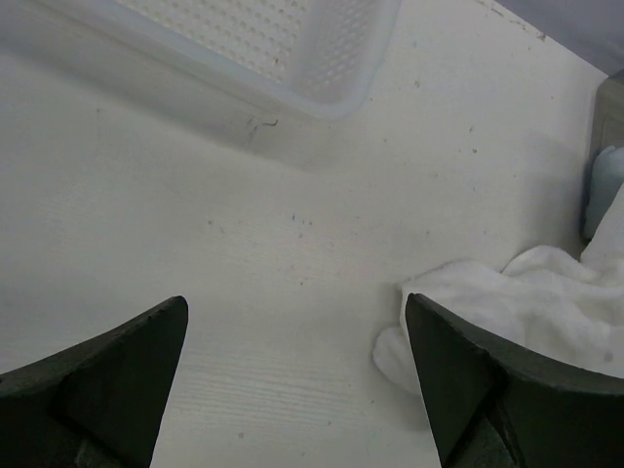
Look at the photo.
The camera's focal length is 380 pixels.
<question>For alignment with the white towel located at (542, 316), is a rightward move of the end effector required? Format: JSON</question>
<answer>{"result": true}</answer>
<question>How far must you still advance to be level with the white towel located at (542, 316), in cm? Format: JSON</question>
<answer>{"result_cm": 14}</answer>
